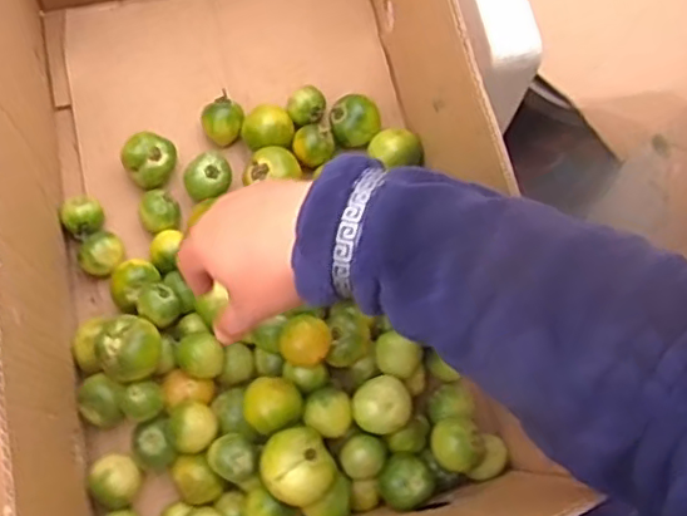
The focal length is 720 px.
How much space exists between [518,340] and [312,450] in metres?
0.202

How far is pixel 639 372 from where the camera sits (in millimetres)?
346

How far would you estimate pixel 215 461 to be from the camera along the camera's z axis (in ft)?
1.727

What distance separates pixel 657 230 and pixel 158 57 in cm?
76.9

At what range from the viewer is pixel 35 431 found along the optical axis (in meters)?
0.432

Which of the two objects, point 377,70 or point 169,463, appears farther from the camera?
point 377,70

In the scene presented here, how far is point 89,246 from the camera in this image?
0.580 metres

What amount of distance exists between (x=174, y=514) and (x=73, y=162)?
1.020 feet

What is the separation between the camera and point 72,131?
2.091 ft

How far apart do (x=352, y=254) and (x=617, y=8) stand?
0.813 m

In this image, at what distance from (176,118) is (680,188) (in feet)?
2.435

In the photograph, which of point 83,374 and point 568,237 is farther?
point 83,374

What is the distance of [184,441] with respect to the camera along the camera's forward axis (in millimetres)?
533

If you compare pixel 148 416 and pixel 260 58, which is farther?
pixel 260 58

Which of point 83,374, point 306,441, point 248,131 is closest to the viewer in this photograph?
point 306,441

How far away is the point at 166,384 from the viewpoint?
0.559 metres

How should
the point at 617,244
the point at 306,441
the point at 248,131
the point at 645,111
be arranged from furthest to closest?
the point at 645,111, the point at 248,131, the point at 306,441, the point at 617,244

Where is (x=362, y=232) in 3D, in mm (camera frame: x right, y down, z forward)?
(10, -13, 363)

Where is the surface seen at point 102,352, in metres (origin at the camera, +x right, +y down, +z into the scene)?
(-0.180, 0.069, 0.534)

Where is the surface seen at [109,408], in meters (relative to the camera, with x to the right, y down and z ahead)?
(-0.176, 0.112, 0.542)

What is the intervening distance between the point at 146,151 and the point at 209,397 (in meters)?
0.213

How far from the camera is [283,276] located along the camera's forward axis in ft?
1.257

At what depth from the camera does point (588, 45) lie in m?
1.057
